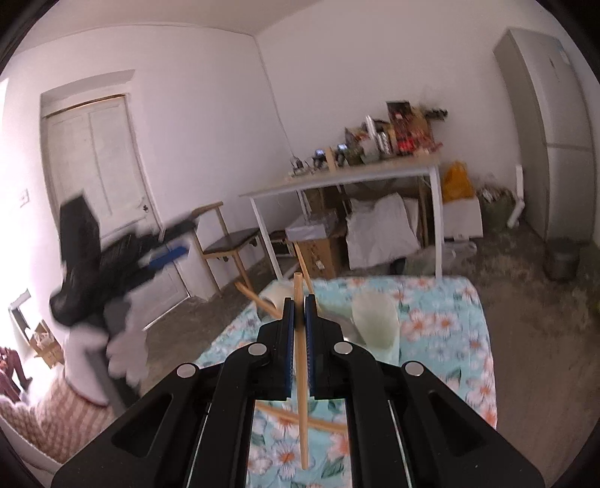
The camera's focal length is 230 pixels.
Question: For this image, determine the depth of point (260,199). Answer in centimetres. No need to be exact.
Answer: about 224 centimetres

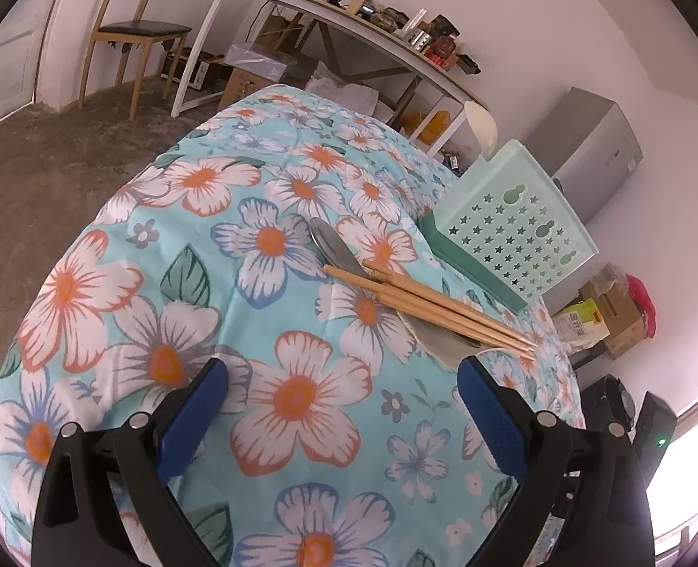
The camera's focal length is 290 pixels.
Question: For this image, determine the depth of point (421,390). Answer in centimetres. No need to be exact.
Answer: about 15 centimetres

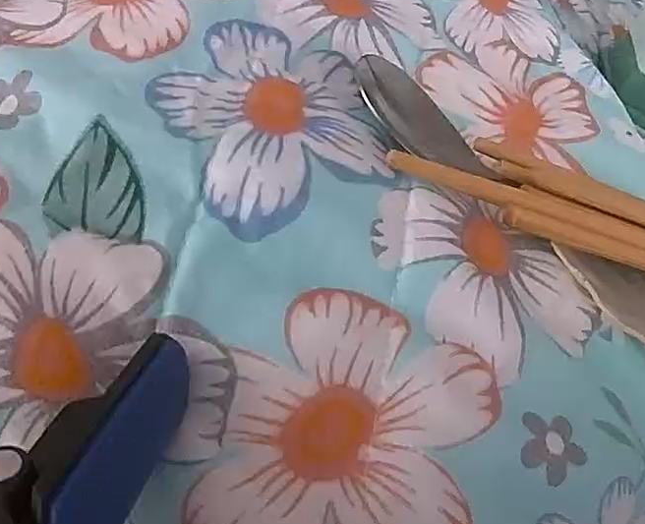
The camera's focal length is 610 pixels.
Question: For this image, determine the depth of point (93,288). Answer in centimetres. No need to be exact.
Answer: about 12 centimetres

